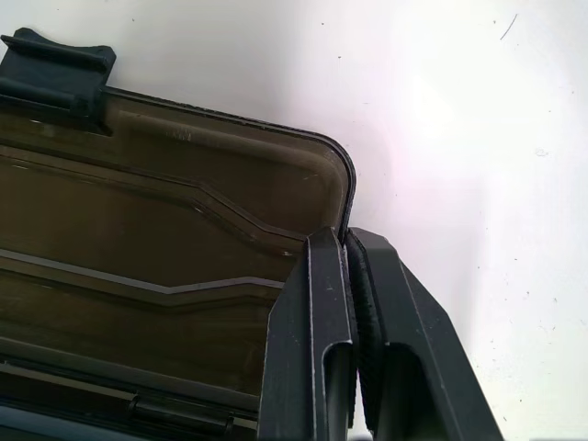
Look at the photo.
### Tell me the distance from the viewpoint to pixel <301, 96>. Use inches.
4.6 inches

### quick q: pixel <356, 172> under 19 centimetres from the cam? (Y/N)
Y

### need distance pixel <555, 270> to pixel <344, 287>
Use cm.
8.5 centimetres

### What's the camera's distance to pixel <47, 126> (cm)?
11.3 centimetres

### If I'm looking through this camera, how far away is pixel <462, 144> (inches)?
4.7 inches

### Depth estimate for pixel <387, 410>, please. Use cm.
6.1 centimetres

